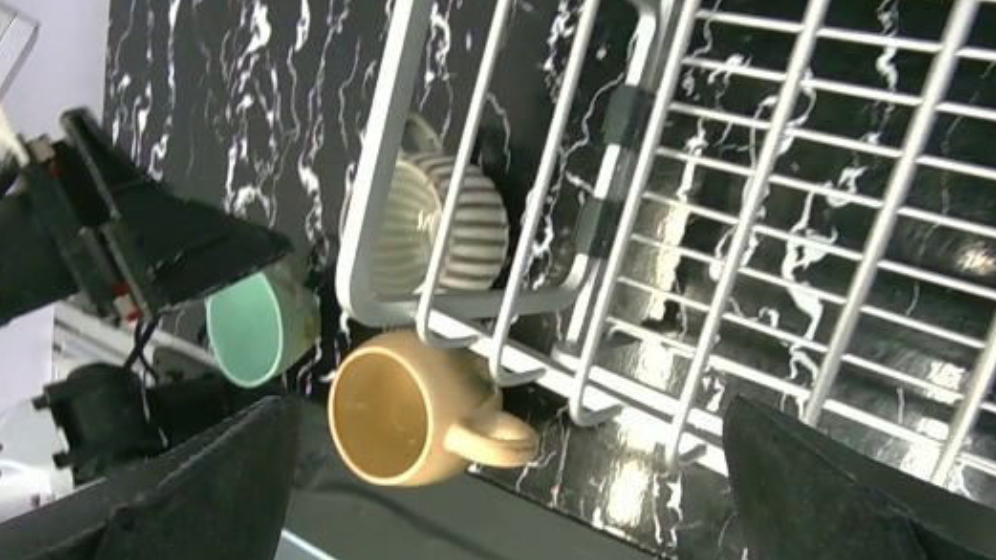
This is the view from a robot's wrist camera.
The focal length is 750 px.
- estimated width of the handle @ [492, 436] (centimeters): 5.1
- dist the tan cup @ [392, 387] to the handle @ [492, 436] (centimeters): 9.2
